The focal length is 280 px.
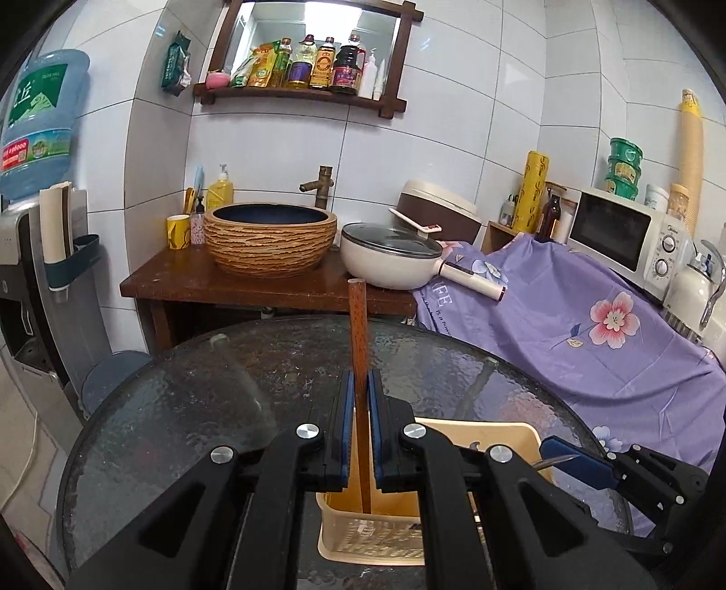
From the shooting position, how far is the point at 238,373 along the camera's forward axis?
381mm

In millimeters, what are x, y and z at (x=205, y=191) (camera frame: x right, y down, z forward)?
(-588, -428, 862)

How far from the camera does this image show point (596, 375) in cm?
49.2

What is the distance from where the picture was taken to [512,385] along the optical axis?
1.476 ft

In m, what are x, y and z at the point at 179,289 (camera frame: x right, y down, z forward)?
(-0.442, -0.040, 0.569)

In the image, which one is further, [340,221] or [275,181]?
[340,221]

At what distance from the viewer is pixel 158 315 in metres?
0.603

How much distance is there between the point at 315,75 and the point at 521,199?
921 mm

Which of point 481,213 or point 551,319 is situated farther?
point 481,213

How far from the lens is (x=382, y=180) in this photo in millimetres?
990

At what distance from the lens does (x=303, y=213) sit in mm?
869

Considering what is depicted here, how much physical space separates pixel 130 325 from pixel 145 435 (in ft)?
1.992

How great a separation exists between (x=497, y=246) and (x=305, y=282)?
880mm

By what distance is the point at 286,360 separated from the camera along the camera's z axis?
1.409ft

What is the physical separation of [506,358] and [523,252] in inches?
18.41

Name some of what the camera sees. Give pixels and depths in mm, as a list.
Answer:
- brown wooden chopstick (359, 327): 115 mm

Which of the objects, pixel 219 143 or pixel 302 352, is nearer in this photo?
pixel 302 352

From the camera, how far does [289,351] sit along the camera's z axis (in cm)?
45.4
